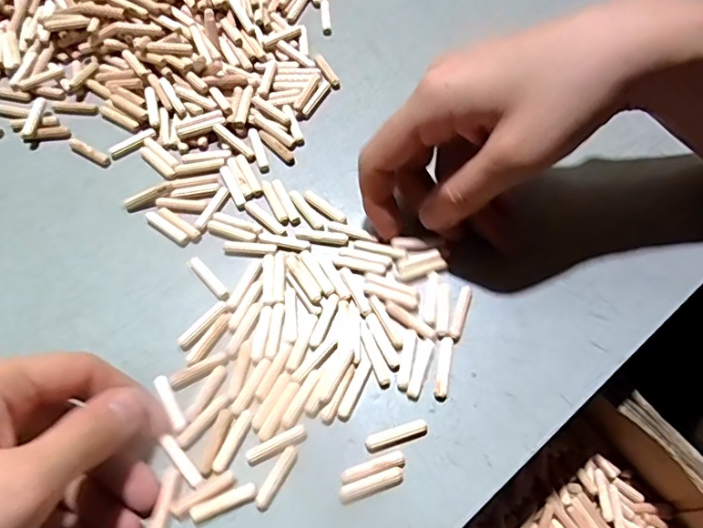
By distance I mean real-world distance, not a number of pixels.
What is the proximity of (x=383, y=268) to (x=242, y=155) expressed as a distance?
11.2 centimetres

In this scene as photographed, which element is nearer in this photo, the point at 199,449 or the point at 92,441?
the point at 92,441

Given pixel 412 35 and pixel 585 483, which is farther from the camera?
pixel 412 35

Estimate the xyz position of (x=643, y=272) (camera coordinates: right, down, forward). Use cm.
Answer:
(15.6, 0.5, 27.7)

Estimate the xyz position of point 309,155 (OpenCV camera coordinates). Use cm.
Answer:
(-2.6, -6.6, 31.6)

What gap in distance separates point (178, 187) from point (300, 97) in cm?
9.5

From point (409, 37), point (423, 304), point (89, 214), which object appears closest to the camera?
point (423, 304)

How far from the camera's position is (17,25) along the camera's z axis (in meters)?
0.351

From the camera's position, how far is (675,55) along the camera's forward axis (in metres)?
0.208

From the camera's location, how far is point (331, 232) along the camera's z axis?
0.946 feet

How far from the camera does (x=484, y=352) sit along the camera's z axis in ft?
0.848

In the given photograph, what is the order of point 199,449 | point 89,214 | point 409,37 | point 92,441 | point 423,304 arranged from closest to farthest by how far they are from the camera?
point 92,441, point 199,449, point 423,304, point 89,214, point 409,37

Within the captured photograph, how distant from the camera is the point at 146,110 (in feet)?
1.052

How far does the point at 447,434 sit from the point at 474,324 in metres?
0.057

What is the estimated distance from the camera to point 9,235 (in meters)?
0.293

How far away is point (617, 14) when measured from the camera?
0.215 meters

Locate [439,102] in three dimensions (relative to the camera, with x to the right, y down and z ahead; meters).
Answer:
(0.038, -0.070, 0.223)

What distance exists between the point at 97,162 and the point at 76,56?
3.59 inches

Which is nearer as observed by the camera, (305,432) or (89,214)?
(305,432)

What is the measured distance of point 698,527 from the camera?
307mm

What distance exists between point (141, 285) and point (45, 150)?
0.388ft

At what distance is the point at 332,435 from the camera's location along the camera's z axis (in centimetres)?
24.4

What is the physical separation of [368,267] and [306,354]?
0.187 ft
